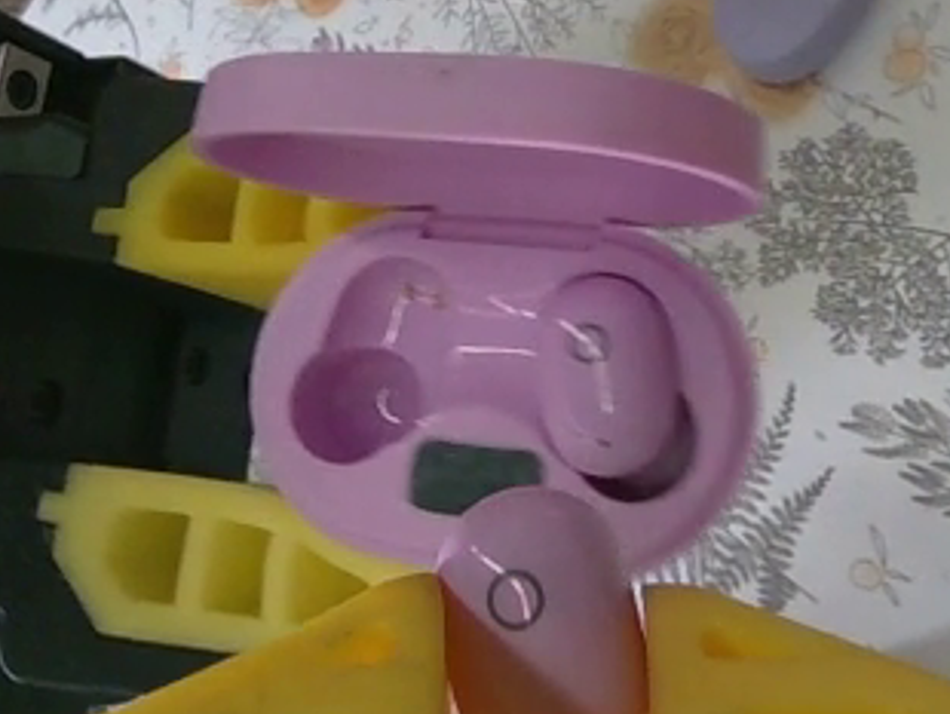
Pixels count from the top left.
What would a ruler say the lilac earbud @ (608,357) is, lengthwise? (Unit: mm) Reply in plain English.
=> It's about 21 mm long.
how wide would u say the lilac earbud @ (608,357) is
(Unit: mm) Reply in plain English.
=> Maybe 14 mm.
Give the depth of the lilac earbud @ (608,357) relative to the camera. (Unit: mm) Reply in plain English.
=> I'd say 126 mm.
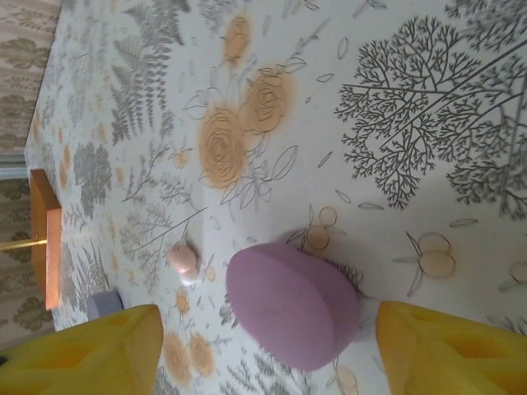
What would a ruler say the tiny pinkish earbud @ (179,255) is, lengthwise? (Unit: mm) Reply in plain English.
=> It's about 27 mm long.
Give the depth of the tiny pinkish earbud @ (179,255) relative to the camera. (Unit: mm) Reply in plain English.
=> I'd say 204 mm.
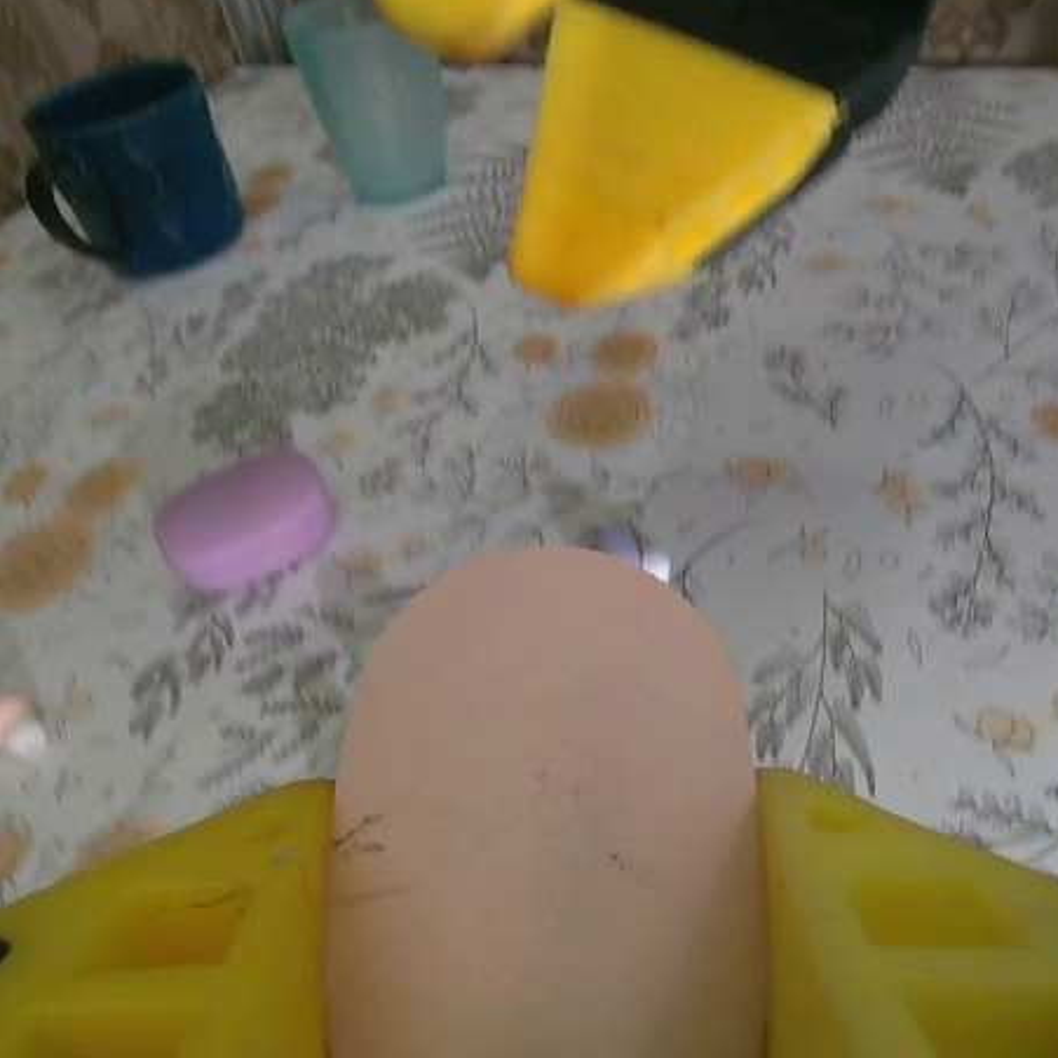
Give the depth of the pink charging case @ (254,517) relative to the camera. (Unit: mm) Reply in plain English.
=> I'd say 303 mm.
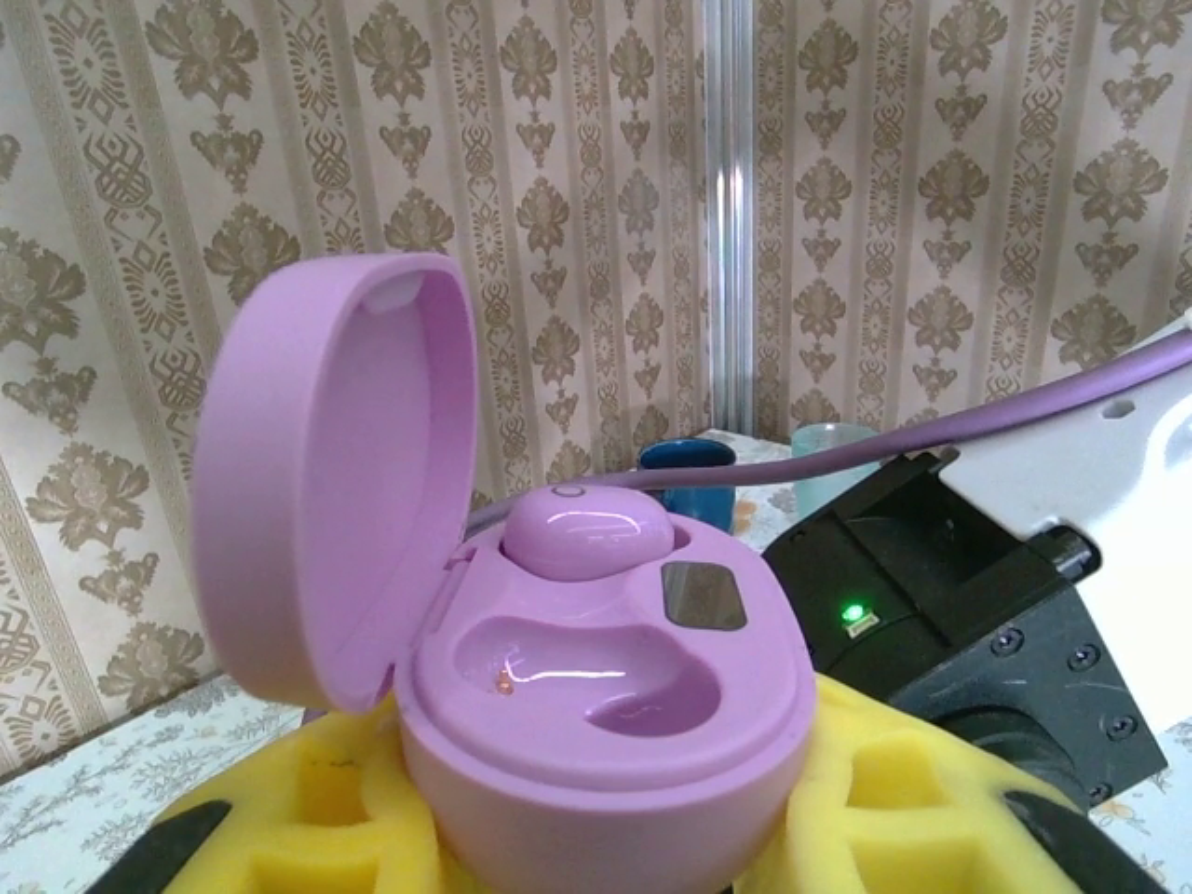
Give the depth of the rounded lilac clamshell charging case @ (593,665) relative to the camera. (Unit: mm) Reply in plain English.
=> I'd say 71 mm.
